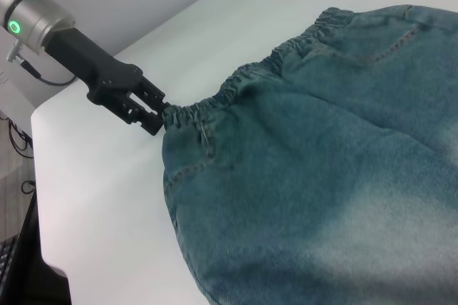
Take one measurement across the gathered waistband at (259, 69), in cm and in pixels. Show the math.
True size ≈ 24.1 cm
Endpoints: (166, 127), (352, 12)
Size in pixels = √((352 − 166)² + (127 − 12)²) = 219 px
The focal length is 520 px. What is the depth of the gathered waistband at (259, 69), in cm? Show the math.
Depth = focal length × true size ÷ size in pixels = 520 × 24.1 ÷ 219 = 57.2 cm
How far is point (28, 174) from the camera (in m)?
2.460
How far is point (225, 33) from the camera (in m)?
0.742
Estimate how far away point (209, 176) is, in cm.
48.6
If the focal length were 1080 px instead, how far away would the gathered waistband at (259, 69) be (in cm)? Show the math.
Depth = focal length × true size ÷ size in pixels = 1080 × 24.1 ÷ 219 = 118.8 cm
